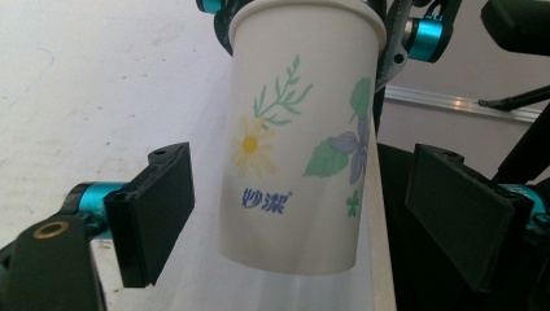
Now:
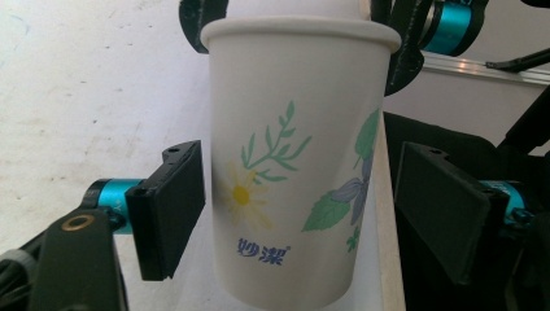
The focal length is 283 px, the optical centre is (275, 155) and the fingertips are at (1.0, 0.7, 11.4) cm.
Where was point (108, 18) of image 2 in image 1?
[126, 52]
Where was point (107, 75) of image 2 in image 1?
[121, 102]
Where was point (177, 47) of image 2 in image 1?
[187, 78]
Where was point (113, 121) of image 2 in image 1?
[125, 143]
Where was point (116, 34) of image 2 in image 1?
[132, 66]
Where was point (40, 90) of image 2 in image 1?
[60, 114]
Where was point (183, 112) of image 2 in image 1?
[191, 136]
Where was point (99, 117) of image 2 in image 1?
[112, 139]
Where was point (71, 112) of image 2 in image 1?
[87, 134]
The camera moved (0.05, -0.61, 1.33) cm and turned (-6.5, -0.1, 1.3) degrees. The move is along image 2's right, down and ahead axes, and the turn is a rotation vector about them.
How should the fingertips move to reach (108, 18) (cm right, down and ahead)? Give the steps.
In image 1: (126, 52)
Lens distortion: small
Corrected for the turn = (126, 52) rotated by (6.5, 0.1, -1.3) degrees = (117, 18)
Parallax in x = 117 - 108 = 9 px, too small to triangulate
Depth by eye ≈ 26.5 cm
Right of the camera ≈ -15.8 cm
Down from the camera ≈ -13.0 cm
From the fingertips = (right, down, depth) - fingertips = (-15.8, -13.0, 26.5) - (1.0, 0.7, 11.4) = (-16.8, -13.7, 15.1) cm
Between the fingers? no
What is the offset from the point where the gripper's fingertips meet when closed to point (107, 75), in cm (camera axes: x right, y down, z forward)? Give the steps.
In image 1: (121, 102)
Lens distortion: small
Corrected for the turn = (121, 102) rotated by (6.5, 0.1, -1.3) degrees = (116, 72)
Parallax in x = 116 - 107 = 9 px, too small to triangulate
Depth by eye ≈ 22.7 cm
Right of the camera ≈ -13.7 cm
Down from the camera ≈ -6.4 cm
From the fingertips = (right, down, depth) - fingertips = (-13.7, -6.4, 22.7) - (1.0, 0.7, 11.4) = (-14.7, -7.1, 11.3) cm
Between the fingers? no
